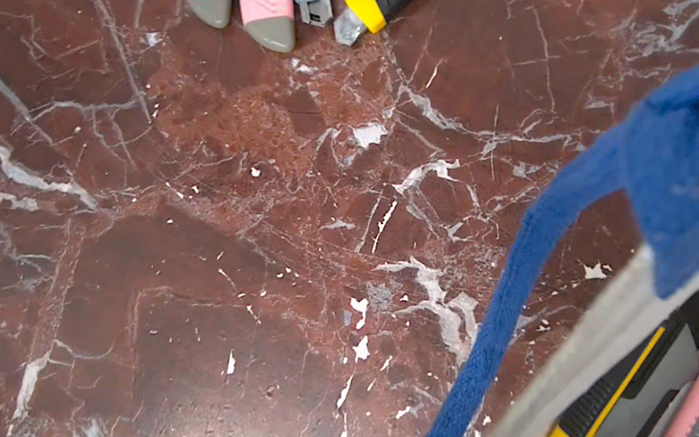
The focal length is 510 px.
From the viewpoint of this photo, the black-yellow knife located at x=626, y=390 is 24.3 centimetres away.
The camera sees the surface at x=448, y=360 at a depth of 29.3 centimetres.
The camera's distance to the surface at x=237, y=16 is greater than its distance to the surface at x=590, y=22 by 7.5 centimetres.
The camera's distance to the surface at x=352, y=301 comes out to 31.5 centimetres.
